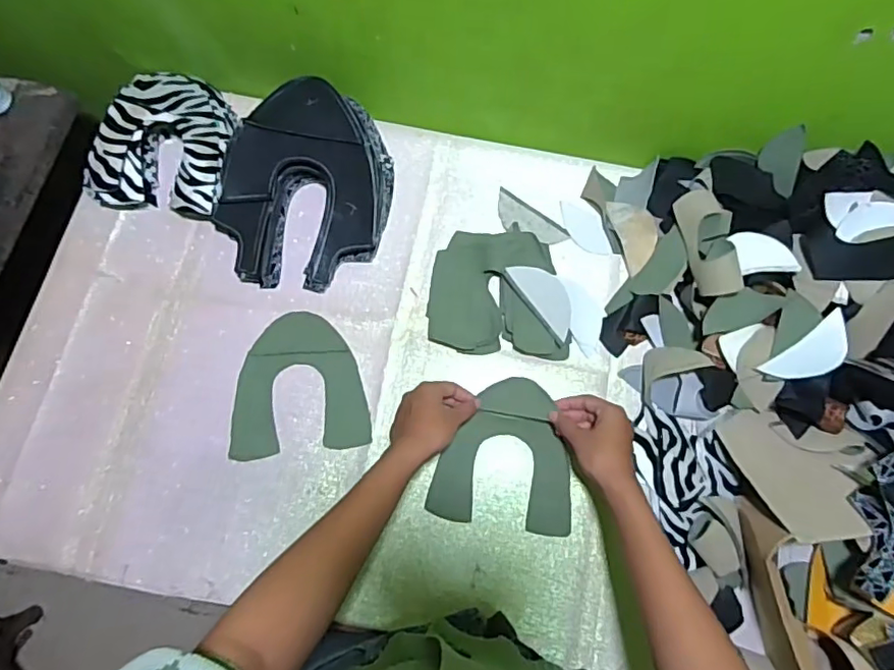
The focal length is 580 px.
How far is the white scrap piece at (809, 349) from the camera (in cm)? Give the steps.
Endpoints: (763, 376), (843, 315)
Physical size ≈ 10.5 cm
Apparent size = sqrt((843 - 763)^2 + (376 - 315)^2) = 101 px
Depth = focal length * physical size / apparent size = 580 * 10.5 / 101 = 60.3 cm
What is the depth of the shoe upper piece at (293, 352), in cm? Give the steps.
Endpoints: (277, 319), (277, 454)
Physical size ≈ 15.7 cm
Apparent size = 454 - 319 = 135 px
Depth = focal length * physical size / apparent size = 580 * 15.7 / 135 = 67.5 cm
